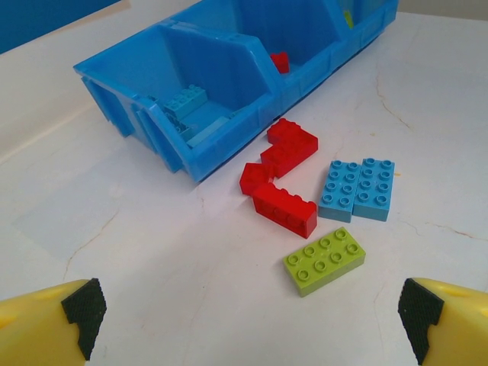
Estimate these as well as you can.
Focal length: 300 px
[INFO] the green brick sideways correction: 0.065 m right
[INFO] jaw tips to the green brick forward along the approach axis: 0.130 m
